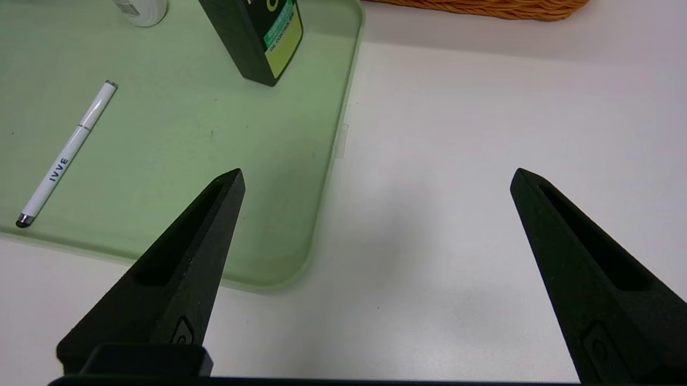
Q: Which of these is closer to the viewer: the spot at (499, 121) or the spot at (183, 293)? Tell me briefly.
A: The spot at (183, 293), by the look of it.
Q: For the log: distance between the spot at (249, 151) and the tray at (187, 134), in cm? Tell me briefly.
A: 5.9 centimeters or so.
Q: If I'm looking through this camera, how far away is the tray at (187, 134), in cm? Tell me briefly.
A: Its depth is about 29.9 centimeters.
